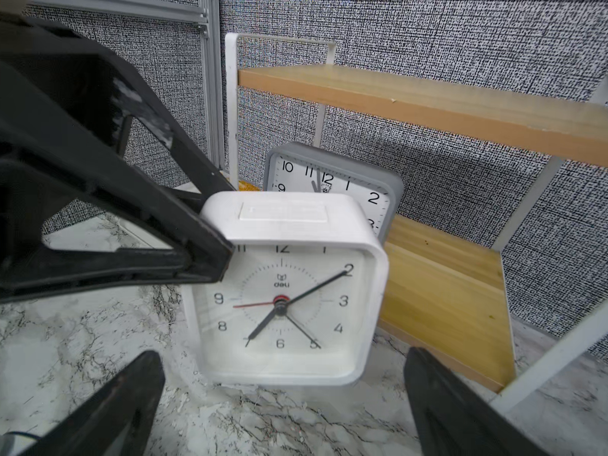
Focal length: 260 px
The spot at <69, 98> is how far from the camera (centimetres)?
8.3
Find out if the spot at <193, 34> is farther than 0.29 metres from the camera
Yes.
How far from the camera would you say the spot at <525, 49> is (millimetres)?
397
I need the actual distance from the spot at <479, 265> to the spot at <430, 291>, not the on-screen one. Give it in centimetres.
9.4
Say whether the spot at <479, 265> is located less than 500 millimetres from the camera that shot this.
Yes.
